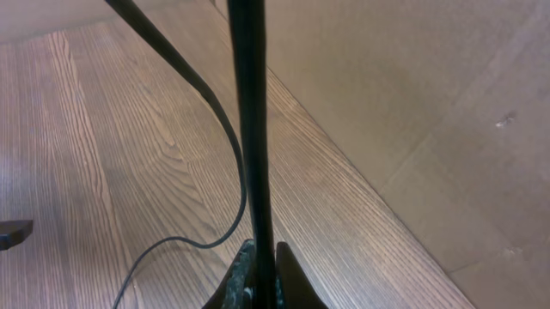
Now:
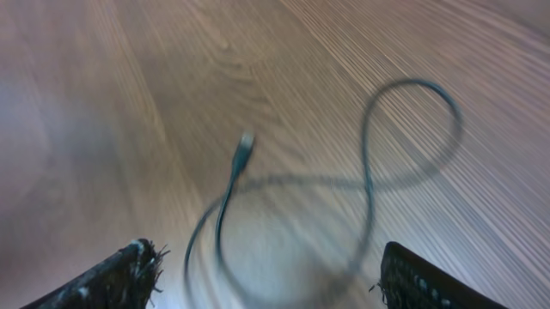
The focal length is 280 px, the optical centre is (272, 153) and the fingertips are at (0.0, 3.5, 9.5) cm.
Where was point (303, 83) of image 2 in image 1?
[223, 180]
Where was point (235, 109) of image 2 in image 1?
[171, 191]
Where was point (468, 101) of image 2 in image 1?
[320, 206]
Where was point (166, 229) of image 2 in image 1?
[96, 286]
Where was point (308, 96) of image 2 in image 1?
[225, 189]
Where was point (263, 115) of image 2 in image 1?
[192, 198]
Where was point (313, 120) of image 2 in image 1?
[225, 207]
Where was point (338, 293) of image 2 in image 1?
out of view
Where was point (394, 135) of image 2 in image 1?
[277, 224]
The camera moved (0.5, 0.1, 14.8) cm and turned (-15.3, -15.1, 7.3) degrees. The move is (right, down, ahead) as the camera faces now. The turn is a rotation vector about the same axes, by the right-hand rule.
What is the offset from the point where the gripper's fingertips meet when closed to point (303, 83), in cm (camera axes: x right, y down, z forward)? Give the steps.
Same point in image 1: (223, 180)
Lens distortion: small
Corrected for the turn = (223, 180) rotated by (15.3, 15.1, -7.3) degrees = (296, 106)
Shift in y = 106 − 83 = 23 px
Pixels from centre = 106 − 153 = -47 px
Depth = (focal length × move down − pixels from centre × move ahead) ÷ shift = (280 × 0.1 − (-47) × 14.8) ÷ 23 = (28 − (-695.6)) ÷ 23 = 723.6 ÷ 23 = 31.5 cm
Right of the camera = (x − centre x) × depth ÷ focal length = (303 − 272) × 31.5 ÷ 280 = 3.5 cm
Down from the camera = (y − centre y) × depth ÷ focal length = (83 − 153) × 31.5 ÷ 280 = -7.9 cm
Offset = (right, down, depth) − fingertips = (3.5, -7.9, 31.5) − (0.0, 3.5, 9.5) = (3.5, -11.4, 22.0) cm
Between the fingers? no
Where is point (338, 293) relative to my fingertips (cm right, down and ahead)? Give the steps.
Same point in image 1: out of view, so can't triangulate
Depth ≈ 23.8 cm
Right of the camera = (x − centre x) × depth ÷ focal length = (338 − 272) × 23.8 ÷ 280 = 5.6 cm
Down from the camera = (y − centre y) × depth ÷ focal length = (293 − 153) × 23.8 ÷ 280 = 11.9 cm
Offset = (right, down, depth) − fingertips = (5.6, 11.9, 23.8) − (0.0, 3.5, 9.5) = (5.6, 8.4, 14.3) cm
Between the fingers? no
